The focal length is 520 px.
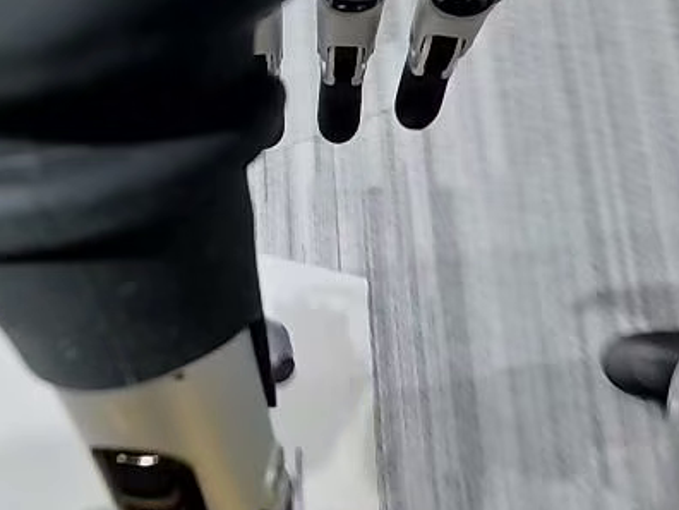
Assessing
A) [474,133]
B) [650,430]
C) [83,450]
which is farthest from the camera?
[474,133]

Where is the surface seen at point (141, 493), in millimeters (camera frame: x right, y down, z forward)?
(-28, 33, 74)

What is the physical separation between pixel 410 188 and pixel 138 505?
615 millimetres

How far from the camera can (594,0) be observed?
565 mm

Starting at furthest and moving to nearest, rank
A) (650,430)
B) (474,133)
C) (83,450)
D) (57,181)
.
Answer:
1. (474,133)
2. (650,430)
3. (83,450)
4. (57,181)

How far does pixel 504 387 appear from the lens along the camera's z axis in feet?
1.906

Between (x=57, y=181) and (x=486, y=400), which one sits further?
(x=486, y=400)

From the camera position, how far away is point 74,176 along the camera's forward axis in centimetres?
5.3

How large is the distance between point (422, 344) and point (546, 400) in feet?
0.469

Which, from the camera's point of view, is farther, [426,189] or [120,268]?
[426,189]

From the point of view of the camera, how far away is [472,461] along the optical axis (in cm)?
59.2

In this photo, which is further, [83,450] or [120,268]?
[83,450]

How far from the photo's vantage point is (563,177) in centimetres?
56.6

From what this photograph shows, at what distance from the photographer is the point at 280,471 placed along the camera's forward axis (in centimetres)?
9.3

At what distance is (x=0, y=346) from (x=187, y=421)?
10.31 inches

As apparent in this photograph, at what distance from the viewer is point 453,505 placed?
59.7 centimetres

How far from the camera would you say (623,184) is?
0.537 meters

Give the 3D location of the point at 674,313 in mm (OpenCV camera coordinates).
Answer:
(307, 52, 506)

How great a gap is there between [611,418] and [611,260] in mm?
151

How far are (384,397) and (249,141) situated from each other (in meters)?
0.620

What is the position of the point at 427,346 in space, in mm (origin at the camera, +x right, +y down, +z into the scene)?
(102, 106, 632)

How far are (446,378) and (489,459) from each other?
9.1 cm

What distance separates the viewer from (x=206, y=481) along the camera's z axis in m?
0.077
